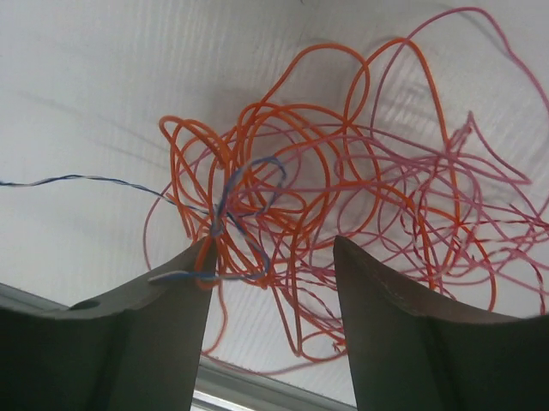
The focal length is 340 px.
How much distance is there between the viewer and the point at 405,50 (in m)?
0.153

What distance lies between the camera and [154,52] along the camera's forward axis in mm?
161

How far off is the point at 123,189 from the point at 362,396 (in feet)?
0.526

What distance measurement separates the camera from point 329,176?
173 millimetres

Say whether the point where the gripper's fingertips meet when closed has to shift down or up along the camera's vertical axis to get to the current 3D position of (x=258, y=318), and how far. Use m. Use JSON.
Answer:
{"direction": "down", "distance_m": 0.057}

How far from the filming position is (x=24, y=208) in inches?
7.98

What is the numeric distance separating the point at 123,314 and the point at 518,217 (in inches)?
7.78

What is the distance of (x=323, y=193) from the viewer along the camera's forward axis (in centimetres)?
17.4

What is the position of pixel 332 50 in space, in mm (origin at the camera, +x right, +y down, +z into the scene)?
(25, -72, 155)

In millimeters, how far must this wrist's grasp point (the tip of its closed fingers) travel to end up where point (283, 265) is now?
45

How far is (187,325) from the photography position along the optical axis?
0.345 ft

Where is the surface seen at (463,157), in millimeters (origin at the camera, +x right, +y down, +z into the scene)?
(94, -24, 170)

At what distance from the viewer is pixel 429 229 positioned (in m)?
0.187

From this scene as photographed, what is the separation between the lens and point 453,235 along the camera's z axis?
188mm

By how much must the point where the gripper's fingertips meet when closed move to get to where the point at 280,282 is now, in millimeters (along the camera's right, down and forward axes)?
(3, 27, 46)

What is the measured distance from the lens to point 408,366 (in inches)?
2.64

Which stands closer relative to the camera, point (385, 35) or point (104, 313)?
point (104, 313)

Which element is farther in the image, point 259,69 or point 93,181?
point 93,181

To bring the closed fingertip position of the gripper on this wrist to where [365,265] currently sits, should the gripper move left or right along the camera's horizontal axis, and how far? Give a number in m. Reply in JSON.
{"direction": "right", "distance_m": 0.030}

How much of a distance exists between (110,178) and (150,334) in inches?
5.49

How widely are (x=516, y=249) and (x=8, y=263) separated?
319 mm

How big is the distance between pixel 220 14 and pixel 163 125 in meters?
0.061

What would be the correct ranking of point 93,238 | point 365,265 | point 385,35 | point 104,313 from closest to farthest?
1. point 104,313
2. point 365,265
3. point 385,35
4. point 93,238

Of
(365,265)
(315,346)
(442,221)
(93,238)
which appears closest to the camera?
(365,265)

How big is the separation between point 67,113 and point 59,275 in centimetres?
11.1

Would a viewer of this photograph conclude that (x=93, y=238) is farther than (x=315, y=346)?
No

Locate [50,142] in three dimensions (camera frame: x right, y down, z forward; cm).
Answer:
(-12.7, -3.5, 18.4)
